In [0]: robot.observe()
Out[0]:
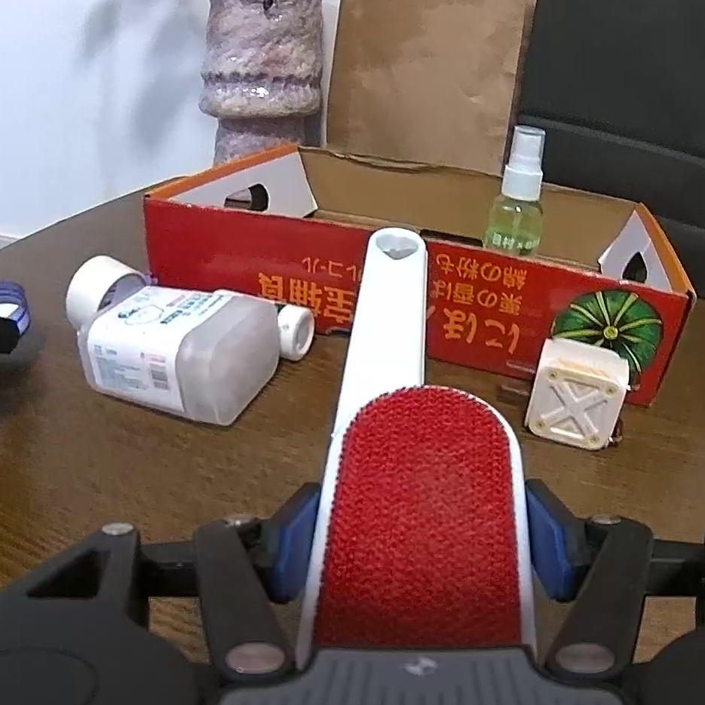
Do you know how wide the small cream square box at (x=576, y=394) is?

~0.043 meters

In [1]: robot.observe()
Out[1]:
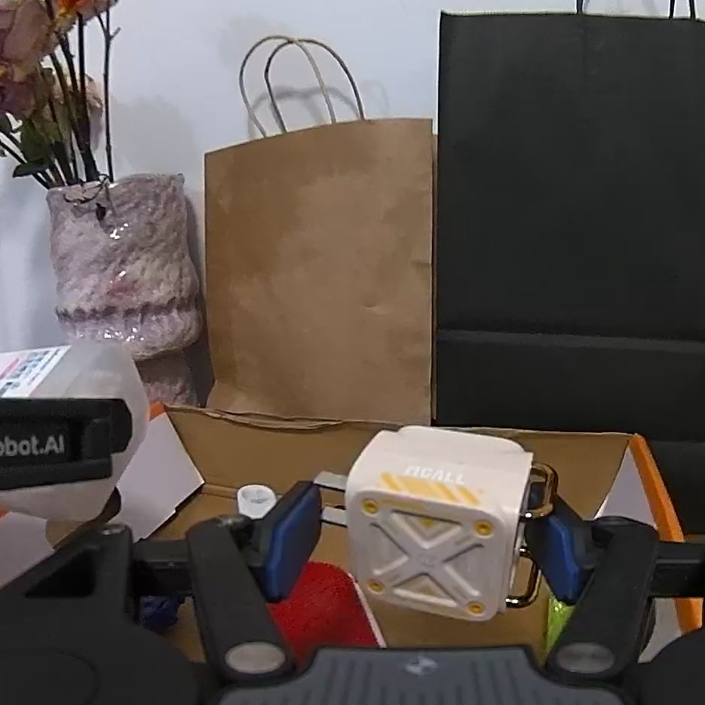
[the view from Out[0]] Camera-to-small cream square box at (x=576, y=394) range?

~0.252 meters

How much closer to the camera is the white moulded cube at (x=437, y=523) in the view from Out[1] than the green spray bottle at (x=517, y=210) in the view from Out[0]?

0.192 meters

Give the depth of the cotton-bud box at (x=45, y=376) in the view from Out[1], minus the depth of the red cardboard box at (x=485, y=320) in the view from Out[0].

-0.134 meters

